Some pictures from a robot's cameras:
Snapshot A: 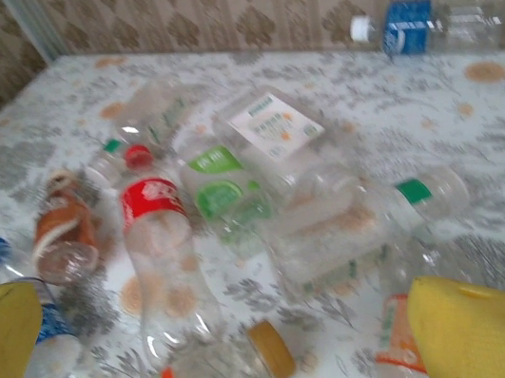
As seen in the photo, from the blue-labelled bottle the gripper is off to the left.
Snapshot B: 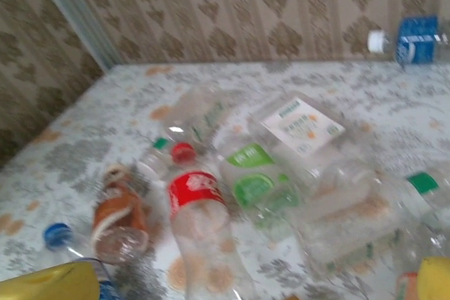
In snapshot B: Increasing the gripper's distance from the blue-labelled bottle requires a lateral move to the left.
